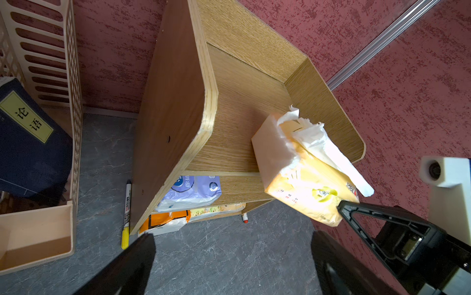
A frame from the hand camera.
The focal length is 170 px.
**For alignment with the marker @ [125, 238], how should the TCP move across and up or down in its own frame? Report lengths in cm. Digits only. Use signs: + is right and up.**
(-23.3, -23.5)

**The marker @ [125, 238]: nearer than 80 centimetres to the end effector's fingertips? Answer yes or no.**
Yes

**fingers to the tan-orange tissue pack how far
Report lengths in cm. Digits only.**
12.3

